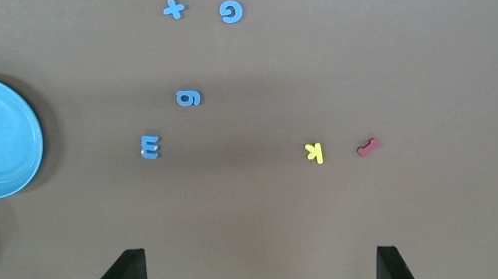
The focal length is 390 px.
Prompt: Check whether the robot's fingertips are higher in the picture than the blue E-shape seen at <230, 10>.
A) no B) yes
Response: A

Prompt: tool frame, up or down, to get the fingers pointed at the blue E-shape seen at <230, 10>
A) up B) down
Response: A

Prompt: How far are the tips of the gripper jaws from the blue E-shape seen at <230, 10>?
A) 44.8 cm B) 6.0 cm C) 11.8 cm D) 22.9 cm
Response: A

